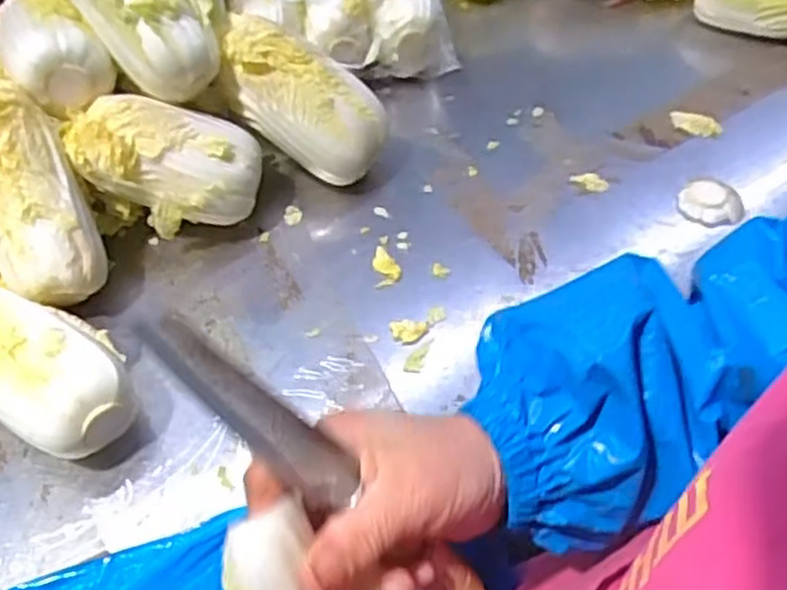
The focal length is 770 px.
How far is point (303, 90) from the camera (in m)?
0.580
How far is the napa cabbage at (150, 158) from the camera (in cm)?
58.6
